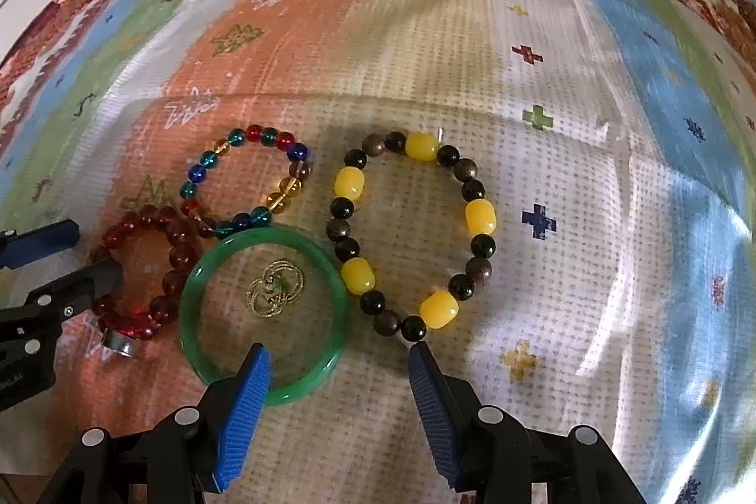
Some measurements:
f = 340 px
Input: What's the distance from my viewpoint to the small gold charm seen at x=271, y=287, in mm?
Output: 137 mm.
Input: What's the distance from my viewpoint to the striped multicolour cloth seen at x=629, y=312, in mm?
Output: 108 mm.
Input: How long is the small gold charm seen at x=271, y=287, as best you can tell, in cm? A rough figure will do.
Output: 3 cm.
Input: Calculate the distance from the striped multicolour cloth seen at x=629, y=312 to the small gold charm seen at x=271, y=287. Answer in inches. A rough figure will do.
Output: 6 in.
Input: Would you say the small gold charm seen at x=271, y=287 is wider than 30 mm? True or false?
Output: False.
